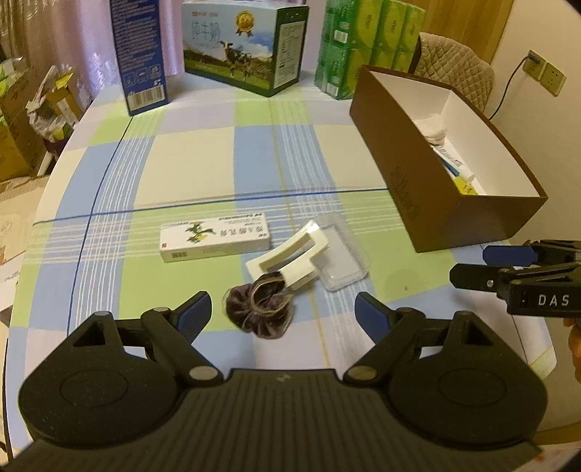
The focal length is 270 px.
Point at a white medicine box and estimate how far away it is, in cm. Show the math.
Location: (214, 237)
Endpoints: (211, 218), (216, 257)
Apparent size = sqrt((216 - 211)^2 + (257 - 218)^2) = 39 px
Real size: about 4.5 cm
Depth = focal length * real size / apparent size = 270 * 4.5 / 39 = 31.2 cm
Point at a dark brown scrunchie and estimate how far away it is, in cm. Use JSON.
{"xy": [259, 306], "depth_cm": 23.3}
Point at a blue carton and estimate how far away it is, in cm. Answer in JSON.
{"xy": [141, 54], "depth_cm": 37.4}
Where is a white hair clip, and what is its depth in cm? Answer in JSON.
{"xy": [290, 257], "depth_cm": 29.8}
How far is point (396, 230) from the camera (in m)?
0.361
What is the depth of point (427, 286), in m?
0.309
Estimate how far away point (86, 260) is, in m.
0.282
